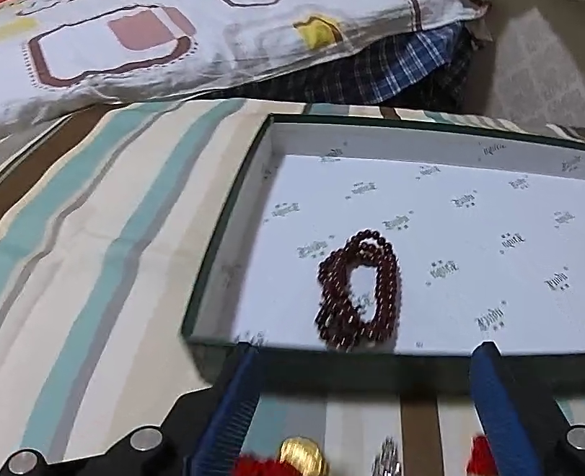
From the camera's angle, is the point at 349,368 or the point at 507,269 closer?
the point at 349,368

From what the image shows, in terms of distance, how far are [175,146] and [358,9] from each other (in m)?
0.543

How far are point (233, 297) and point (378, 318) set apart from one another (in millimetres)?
78

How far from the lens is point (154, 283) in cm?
24.6

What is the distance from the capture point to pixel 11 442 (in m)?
0.167

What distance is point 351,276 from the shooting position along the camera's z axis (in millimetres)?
246

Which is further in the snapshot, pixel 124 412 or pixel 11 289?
pixel 11 289

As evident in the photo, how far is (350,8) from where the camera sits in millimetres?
732

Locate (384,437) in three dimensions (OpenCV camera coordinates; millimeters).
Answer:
(37, 85, 172)

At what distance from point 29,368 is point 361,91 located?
2.456 ft

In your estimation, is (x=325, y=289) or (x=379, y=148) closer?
(x=325, y=289)

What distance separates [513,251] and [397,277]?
8.9 cm

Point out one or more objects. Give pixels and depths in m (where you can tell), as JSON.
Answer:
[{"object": "striped bed", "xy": [6, 282], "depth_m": 0.248}, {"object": "box", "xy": [295, 354], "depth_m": 0.171}, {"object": "dark red bead bracelet", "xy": [361, 290]}]

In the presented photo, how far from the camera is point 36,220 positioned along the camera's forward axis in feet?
0.971

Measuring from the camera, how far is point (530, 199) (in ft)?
0.982

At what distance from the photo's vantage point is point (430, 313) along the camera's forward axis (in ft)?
0.729

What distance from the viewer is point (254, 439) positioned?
0.575 feet

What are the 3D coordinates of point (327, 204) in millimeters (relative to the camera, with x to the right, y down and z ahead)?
(24, -23, 298)
